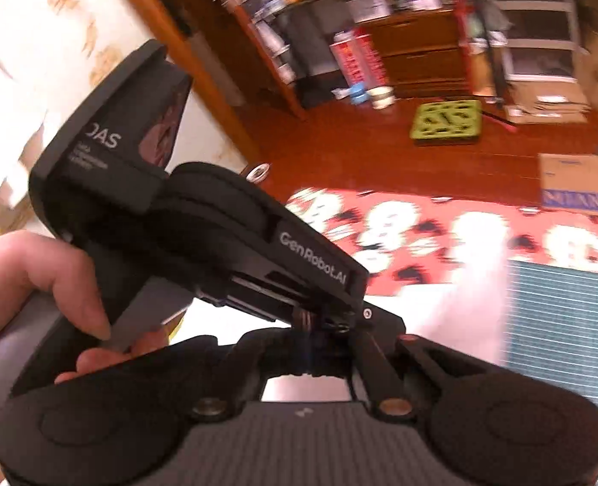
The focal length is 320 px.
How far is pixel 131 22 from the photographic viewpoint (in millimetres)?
1104

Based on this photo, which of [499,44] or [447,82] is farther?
[447,82]

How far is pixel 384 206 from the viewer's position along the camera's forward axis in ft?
1.57

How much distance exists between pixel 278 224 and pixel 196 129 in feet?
5.28

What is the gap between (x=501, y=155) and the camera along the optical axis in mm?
1038

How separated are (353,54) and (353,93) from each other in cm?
25.1

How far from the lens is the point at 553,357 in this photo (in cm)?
23.3

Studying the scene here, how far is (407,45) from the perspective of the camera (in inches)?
52.92

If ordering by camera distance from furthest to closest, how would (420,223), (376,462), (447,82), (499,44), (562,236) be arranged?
(447,82), (499,44), (420,223), (562,236), (376,462)

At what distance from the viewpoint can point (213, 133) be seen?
159.5 centimetres

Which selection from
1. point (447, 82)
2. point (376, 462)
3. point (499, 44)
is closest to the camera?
point (376, 462)

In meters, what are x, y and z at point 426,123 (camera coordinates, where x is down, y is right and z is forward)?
(-0.536, 0.570, 1.278)

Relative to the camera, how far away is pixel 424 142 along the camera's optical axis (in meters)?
1.27

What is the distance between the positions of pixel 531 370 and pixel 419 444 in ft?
1.00

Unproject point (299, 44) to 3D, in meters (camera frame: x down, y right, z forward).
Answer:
(-1.497, -0.008, 2.082)

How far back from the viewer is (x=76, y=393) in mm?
50

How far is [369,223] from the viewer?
473mm

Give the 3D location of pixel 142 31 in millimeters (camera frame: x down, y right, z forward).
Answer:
(-1031, -770, 1167)

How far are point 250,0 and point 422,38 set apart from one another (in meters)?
1.04

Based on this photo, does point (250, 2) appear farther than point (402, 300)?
Yes

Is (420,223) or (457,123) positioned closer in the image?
(420,223)

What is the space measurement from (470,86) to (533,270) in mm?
1394

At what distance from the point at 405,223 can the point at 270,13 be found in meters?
1.80
